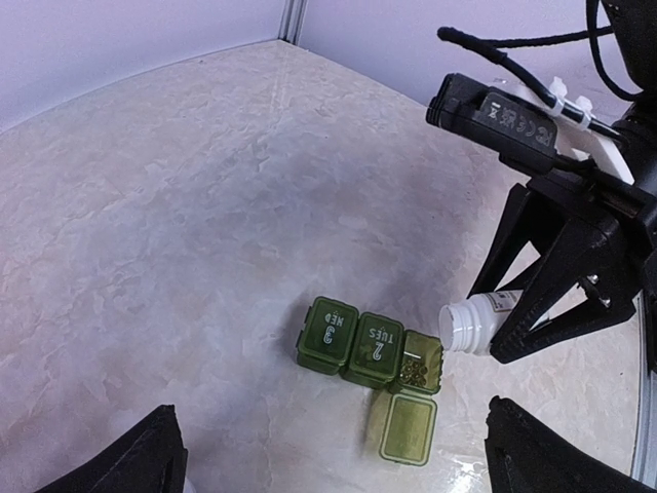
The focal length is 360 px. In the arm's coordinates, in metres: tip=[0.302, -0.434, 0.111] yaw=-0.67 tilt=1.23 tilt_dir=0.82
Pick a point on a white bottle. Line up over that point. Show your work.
White bottle: pixel (468, 324)
Going straight down, the gripper lands at: (291, 473)
Error right in the picture ≈ 0.075 m
Error up in the picture ≈ 0.060 m
Picture right, in the arm's axes = (cos(yaw), sin(yaw)) = (cos(-0.67), sin(-0.67)) = (0.784, -0.621)
Picture up, in the arm's axes = (-sin(yaw), cos(yaw)) = (0.621, 0.784)
Move = error right × picture right + error up × picture up = 0.075 × (0.784, -0.621) + 0.060 × (0.621, 0.784) = (0.096, 0.000) m
Target = tip + move = (0.302, -0.434) + (0.096, 0.000) = (0.398, -0.434) m
Distance to move = √(0.096² + 0.000²) = 0.096 m
Lined up before moving (within 0.02 m)? 0.096 ≥ 0.02, so no
